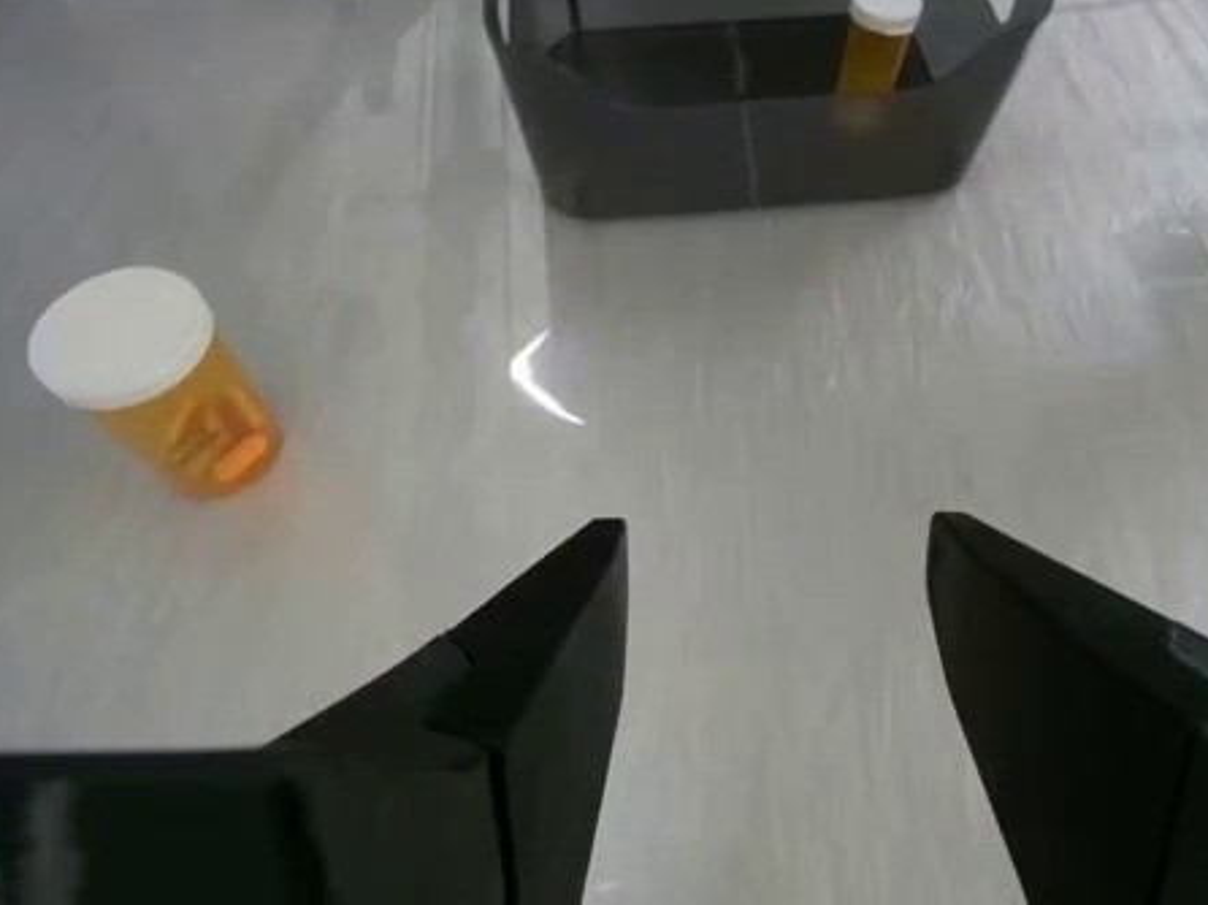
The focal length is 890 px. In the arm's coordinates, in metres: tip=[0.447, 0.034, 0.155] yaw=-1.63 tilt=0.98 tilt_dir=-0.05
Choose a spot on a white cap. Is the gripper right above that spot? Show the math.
White cap: at (117, 340)
Where the gripper would land: (768, 817)
Error right in the picture: about -0.176 m
Error up in the picture: about 0.106 m
Picture right, in the arm's axes = (cos(yaw), sin(yaw)) = (cos(-1.63), sin(-1.63)) = (-0.059, -0.998)
Picture up, in the arm's axes = (-sin(yaw), cos(yaw)) = (0.998, -0.059)
Move = error right * picture right + error up * picture up = -0.176 * (-0.059, -0.998) + 0.106 * (0.998, -0.059) = (0.116, 0.169) m
Goal = tip + move = (0.447, 0.034) + (0.116, 0.169) = (0.563, 0.203) m
Distance to move = sqrt(0.116^2 + 0.169^2) = 0.205 m
Lined up (within 0.02 m)? 0.205 >= 0.02, so no
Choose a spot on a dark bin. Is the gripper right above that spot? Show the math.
Dark bin: at (667, 28)
Where the gripper would land: (768, 817)
Error right in the picture: about -0.037 m
Error up in the picture: about 0.329 m
Picture right, in the arm's axes = (cos(yaw), sin(yaw)) = (cos(-1.63), sin(-1.63)) = (-0.059, -0.998)
Picture up, in the arm's axes = (-sin(yaw), cos(yaw)) = (0.998, -0.059)
Move = error right * picture right + error up * picture up = -0.037 * (-0.059, -0.998) + 0.329 * (0.998, -0.059) = (0.331, 0.018) m
Goal = tip + move = (0.447, 0.034) + (0.331, 0.018) = (0.778, 0.052) m
Distance to move = sqrt(0.331^2 + 0.018^2) = 0.331 m
Lined up (within 0.02 m)? 0.331 >= 0.02, so no
